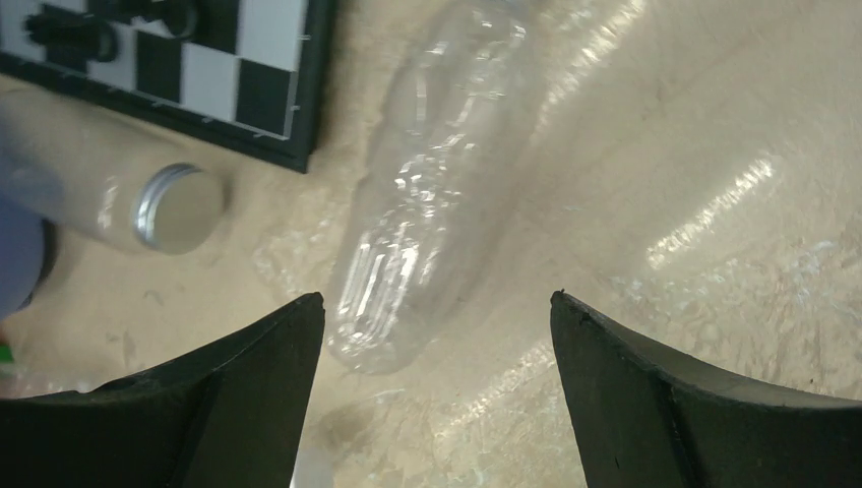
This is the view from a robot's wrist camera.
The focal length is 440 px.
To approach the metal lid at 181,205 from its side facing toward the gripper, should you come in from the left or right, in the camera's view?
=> Right.
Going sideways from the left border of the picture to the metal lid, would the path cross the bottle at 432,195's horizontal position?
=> No.
